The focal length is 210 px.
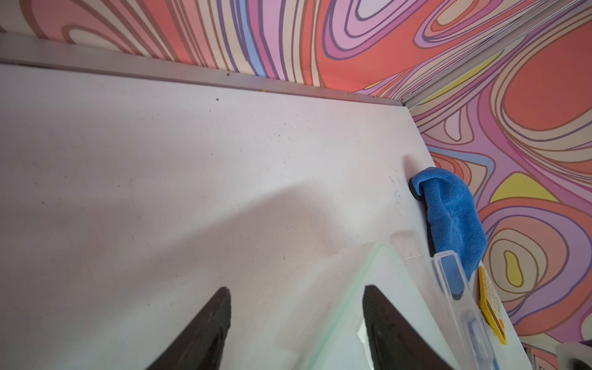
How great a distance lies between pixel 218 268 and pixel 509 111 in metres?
0.726

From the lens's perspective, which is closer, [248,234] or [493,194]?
[248,234]

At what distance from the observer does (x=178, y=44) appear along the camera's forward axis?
7.71 inches

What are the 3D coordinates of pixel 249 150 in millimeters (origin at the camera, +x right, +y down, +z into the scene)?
(-47, -30, 205)

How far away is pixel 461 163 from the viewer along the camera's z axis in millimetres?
600

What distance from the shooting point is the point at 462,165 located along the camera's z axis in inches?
23.61

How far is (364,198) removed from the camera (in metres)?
0.301

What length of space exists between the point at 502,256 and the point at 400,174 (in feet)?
1.461

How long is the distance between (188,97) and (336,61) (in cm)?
24.5

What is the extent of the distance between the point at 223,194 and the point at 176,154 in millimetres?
45

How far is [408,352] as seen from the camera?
0.201 ft

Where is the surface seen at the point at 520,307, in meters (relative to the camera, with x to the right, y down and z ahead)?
(0.610, 0.321, 0.566)

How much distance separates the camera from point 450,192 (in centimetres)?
40.8

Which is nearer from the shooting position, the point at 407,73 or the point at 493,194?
the point at 407,73

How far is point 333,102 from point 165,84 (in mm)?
248

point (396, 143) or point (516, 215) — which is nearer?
point (396, 143)

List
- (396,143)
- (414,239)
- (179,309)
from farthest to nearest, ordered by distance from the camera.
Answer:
(396,143), (414,239), (179,309)

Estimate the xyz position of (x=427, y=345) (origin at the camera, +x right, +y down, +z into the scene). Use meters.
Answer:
(0.040, 0.047, 0.063)

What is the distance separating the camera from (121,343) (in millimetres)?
109

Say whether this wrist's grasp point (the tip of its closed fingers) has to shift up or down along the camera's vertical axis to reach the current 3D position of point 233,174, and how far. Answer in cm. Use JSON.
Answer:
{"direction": "up", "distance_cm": 5.7}

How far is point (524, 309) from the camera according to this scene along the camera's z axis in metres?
0.559

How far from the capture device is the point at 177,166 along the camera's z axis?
158 mm

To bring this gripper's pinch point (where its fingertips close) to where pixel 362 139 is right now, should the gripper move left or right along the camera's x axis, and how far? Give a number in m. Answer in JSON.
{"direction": "right", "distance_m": 0.115}

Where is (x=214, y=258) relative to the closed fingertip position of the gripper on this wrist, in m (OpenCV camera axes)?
(-0.060, 0.002, 0.056)

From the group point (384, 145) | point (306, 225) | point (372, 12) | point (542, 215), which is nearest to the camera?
point (306, 225)

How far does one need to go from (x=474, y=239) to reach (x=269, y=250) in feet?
1.435

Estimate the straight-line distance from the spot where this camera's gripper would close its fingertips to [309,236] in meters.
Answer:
0.119
